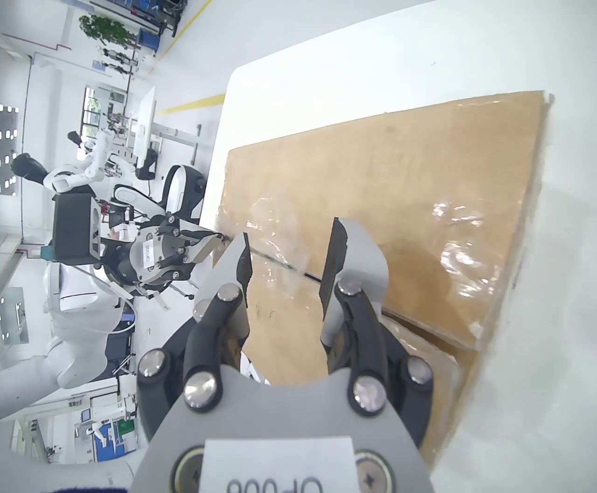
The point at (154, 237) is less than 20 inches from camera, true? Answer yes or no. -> Yes.
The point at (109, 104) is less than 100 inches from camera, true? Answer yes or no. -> No.
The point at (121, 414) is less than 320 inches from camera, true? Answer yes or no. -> Yes.
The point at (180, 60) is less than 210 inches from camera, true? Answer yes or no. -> Yes.
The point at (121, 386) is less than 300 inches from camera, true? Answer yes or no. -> Yes.
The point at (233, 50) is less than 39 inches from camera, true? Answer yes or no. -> No.
